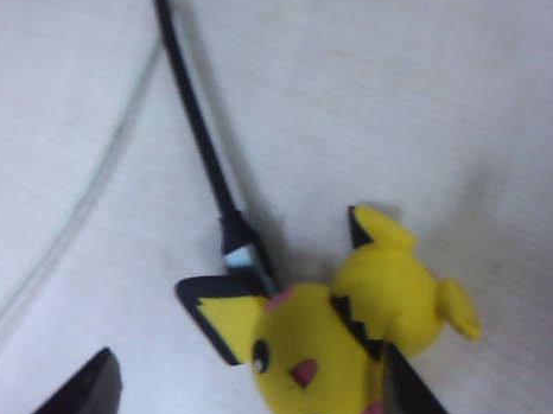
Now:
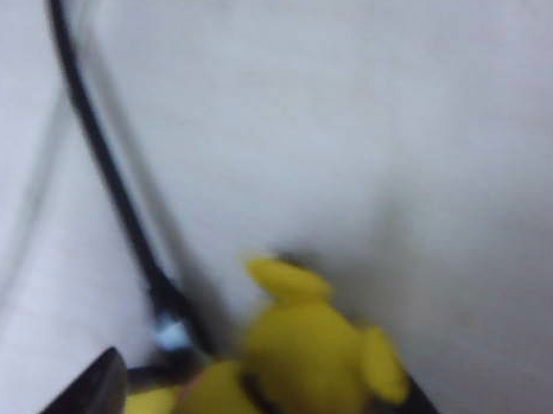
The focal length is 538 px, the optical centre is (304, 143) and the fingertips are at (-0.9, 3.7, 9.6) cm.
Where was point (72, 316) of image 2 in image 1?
[143, 234]
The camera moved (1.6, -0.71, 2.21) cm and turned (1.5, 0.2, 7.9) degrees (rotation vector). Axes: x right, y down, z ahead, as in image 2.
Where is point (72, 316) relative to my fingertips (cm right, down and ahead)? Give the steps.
Match in image 1: (143, 234)
Lens distortion: small
Without the rotation = (143, 234) rotated by (-1.5, -0.2, -7.9) degrees = (155, 270)
Disparity in x = 155 - 72 = 83 px
Pixels from centre = 155 - 304 = -149 px
Depth = (focal length × move right - pixels from centre × move ahead) / disparity = (538 × 1.6 - (-149) × 2.21) / 83 = (860.8 - (-329.29)) / 83 = 1190.09 / 83 = 14.3 cm
Right of the camera = (x - centre x) × depth / focal length = (72 - 304) × 14.3 / 538 = -6.2 cm
Down from the camera = (y - centre y) × depth / focal length = (316 - 143) × 14.3 / 538 = 4.6 cm
Offset = (right, down, depth) - fingertips = (-6.2, 4.6, 14.3) - (-0.9, 3.7, 9.6) = (-5.3, 0.9, 4.7) cm
Is that point where the fingertips would close? no
